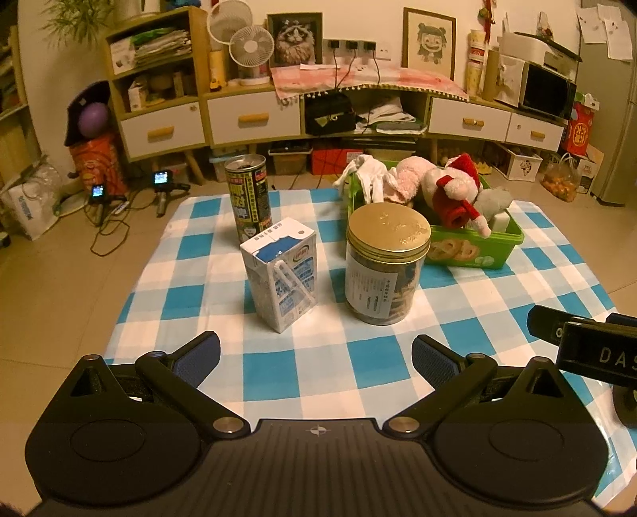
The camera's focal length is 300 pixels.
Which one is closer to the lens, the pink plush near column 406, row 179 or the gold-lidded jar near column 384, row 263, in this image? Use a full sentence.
Between the pink plush near column 406, row 179 and the gold-lidded jar near column 384, row 263, the one more in the foreground is the gold-lidded jar.

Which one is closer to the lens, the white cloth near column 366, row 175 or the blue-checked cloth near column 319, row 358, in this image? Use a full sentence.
Between the white cloth near column 366, row 175 and the blue-checked cloth near column 319, row 358, the one more in the foreground is the blue-checked cloth.

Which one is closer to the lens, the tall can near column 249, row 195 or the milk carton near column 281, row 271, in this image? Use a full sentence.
Between the tall can near column 249, row 195 and the milk carton near column 281, row 271, the one more in the foreground is the milk carton.

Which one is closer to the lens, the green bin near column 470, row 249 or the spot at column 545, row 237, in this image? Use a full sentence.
Between the green bin near column 470, row 249 and the spot at column 545, row 237, the one more in the foreground is the green bin near column 470, row 249.

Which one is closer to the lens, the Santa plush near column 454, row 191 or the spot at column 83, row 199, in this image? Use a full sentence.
Between the Santa plush near column 454, row 191 and the spot at column 83, row 199, the one more in the foreground is the Santa plush near column 454, row 191.

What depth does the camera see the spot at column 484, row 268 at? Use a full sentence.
The z-distance from the camera to the spot at column 484, row 268 is 0.381m.

